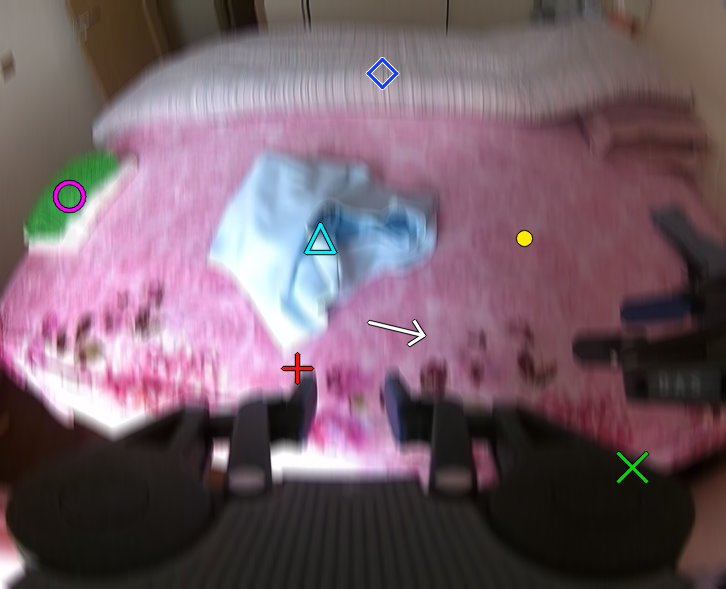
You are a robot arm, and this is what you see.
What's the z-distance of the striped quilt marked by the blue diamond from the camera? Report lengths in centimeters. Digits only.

79.6

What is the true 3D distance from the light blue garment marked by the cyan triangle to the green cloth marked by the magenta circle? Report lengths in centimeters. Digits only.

71.4

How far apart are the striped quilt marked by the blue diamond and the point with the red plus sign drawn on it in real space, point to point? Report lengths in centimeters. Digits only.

76.1

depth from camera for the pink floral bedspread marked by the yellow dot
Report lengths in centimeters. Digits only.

61.7

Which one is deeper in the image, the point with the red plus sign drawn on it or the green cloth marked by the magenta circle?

green cloth marked by the magenta circle

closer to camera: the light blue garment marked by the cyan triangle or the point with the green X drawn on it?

point with the green X drawn on it

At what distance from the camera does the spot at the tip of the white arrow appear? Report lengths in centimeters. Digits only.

49.7

